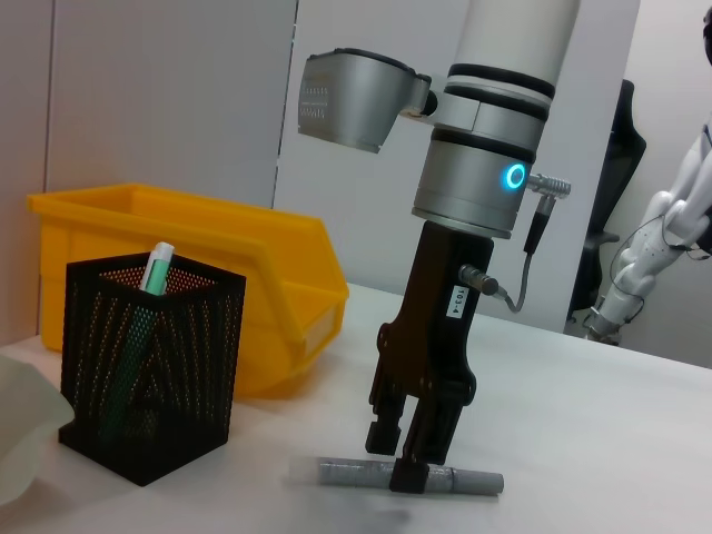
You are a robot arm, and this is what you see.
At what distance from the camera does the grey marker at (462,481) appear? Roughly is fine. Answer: Looks like 16 in.
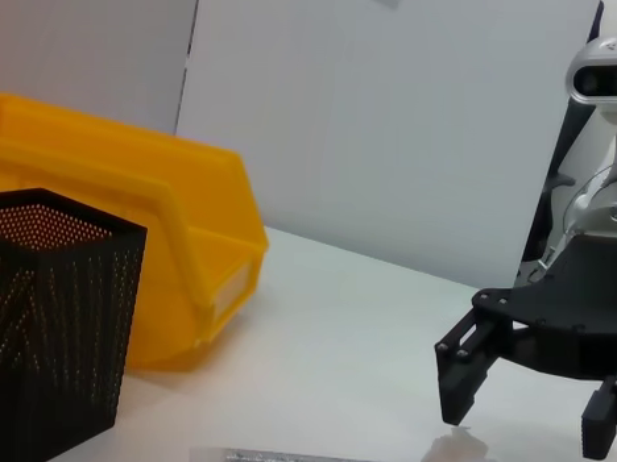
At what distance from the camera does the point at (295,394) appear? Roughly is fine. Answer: Looks like 20 in.
